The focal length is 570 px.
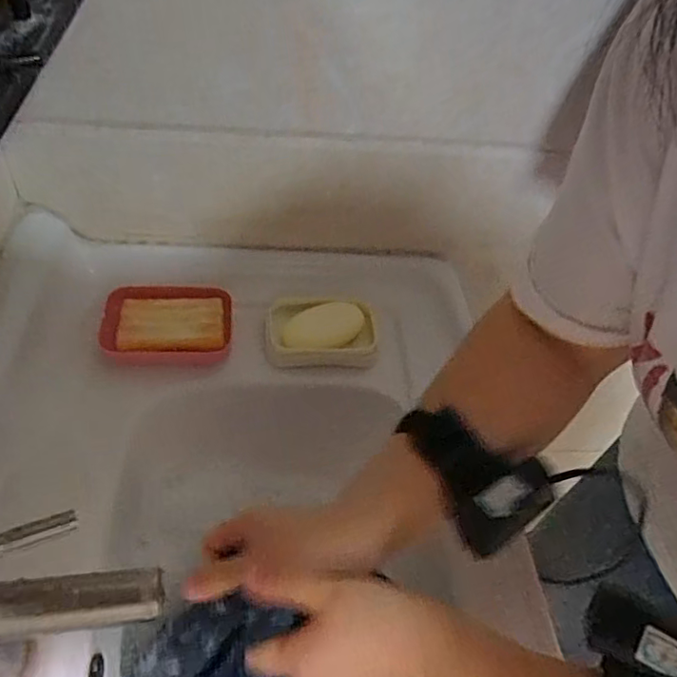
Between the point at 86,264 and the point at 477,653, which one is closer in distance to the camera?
the point at 477,653

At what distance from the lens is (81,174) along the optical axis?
569 millimetres

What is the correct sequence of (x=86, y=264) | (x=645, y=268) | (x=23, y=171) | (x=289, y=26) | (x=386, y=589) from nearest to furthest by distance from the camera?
(x=645, y=268), (x=386, y=589), (x=289, y=26), (x=23, y=171), (x=86, y=264)

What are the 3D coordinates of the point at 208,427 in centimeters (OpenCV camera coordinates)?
(-13.2, 9.0, 57.4)

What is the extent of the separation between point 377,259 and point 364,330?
109 millimetres

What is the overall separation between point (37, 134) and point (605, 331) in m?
0.521

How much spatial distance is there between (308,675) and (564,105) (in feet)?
1.742

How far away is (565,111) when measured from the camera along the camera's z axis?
0.563 metres

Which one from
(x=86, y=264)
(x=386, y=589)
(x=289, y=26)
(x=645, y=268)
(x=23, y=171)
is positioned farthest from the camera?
(x=86, y=264)

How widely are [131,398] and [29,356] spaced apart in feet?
0.327

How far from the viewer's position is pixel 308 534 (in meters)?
0.376

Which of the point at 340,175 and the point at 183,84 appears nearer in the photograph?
the point at 183,84

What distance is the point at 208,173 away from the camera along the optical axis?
0.585 meters

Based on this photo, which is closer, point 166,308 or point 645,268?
point 645,268

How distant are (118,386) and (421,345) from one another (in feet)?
1.032

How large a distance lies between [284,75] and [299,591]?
1.394 feet

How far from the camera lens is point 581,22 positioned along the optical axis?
496mm

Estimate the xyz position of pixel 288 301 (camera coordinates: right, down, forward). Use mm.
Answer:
(-56, -41, 633)

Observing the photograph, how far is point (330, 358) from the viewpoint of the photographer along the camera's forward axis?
59.5 centimetres

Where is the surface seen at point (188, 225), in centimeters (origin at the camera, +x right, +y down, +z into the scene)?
(-16.7, -12.5, 62.6)

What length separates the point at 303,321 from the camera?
616 mm

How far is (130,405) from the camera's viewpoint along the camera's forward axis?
21.62 inches

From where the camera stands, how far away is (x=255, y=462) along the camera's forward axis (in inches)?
23.28
